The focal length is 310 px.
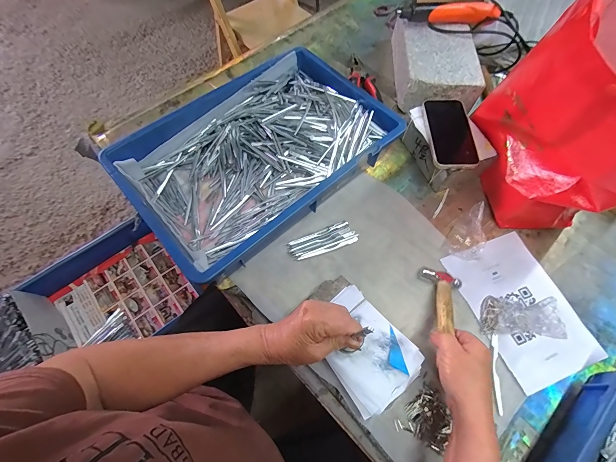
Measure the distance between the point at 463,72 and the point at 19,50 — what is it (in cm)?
169.1

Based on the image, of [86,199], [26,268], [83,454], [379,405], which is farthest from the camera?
[86,199]

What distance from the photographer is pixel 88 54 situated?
128.9 cm

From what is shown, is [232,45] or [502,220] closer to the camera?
[502,220]

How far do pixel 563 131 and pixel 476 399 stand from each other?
316 mm

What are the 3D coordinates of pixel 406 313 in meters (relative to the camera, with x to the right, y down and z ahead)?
(0.147, 0.123, 0.457)

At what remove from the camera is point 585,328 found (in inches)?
17.36

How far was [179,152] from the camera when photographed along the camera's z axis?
21.18 inches

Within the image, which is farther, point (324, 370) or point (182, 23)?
point (182, 23)

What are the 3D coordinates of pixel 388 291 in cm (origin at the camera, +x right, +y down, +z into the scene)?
(12.4, 9.5, 47.4)

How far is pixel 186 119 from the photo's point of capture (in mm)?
524

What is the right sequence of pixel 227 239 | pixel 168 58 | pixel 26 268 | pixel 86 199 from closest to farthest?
pixel 227 239, pixel 26 268, pixel 86 199, pixel 168 58

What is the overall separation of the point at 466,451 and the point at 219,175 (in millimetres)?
495

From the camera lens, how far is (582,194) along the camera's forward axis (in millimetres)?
405

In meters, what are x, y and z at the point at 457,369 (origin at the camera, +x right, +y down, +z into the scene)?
(0.161, 0.149, 0.329)

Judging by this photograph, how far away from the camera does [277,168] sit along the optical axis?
0.538 metres

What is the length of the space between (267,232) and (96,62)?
144.5 cm

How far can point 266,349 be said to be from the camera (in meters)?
0.336

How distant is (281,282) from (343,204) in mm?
169

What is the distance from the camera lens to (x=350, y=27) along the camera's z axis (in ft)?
2.416

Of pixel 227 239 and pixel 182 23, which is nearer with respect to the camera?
pixel 227 239

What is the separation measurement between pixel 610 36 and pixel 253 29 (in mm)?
1065

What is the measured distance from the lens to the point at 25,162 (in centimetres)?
109.0
